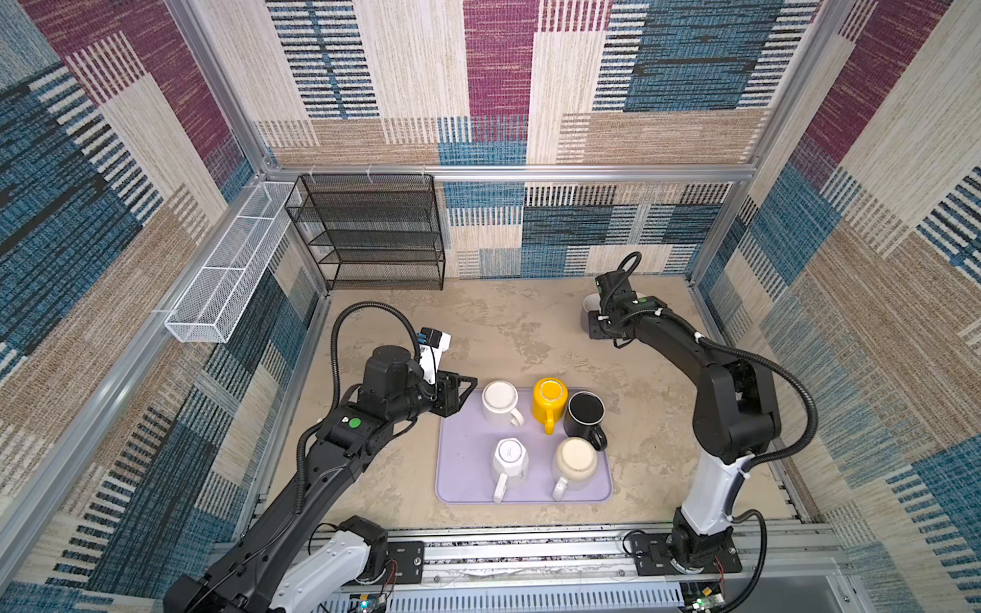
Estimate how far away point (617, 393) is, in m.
0.98
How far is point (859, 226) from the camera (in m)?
0.70
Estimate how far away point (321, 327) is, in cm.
114.7
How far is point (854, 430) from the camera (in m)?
0.72
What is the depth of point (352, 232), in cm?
112.6
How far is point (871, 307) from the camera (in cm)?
68.0
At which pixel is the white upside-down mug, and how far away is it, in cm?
(499, 399), 88.6 cm
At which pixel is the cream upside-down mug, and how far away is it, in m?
(576, 458), 0.788 m
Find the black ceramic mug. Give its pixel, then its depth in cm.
(585, 409), 84.8 cm
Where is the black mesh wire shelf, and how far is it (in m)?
(364, 231), 1.126 m
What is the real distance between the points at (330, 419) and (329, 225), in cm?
72.5
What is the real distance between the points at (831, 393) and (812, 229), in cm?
33.4
